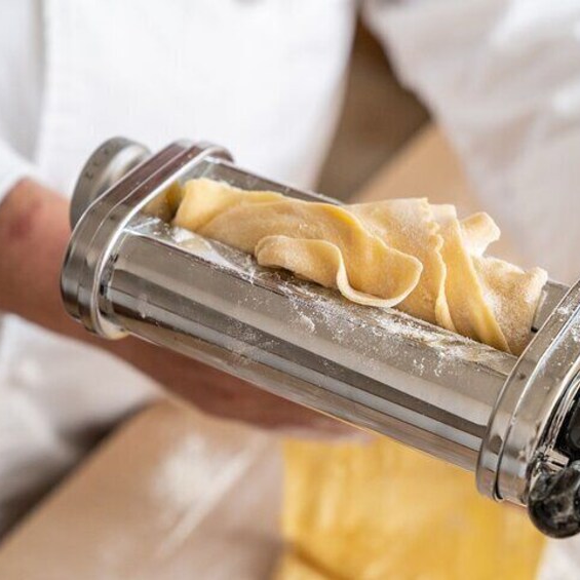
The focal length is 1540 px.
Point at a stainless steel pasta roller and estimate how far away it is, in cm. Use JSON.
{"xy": [333, 332], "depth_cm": 50.2}
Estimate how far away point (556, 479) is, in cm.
48.2
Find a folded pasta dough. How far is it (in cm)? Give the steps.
Position in the image: (377, 256)
Edges: (170, 197), (537, 302)
Span in the image = sqrt((537 - 170)^2 + (302 - 197)^2) = 382 px
True span: about 13.1 cm
Depth = focal length * true span / span in the image = 1540 * 13.1 / 382 = 52.8 cm
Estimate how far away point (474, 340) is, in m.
0.51
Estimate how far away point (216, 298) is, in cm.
51.8
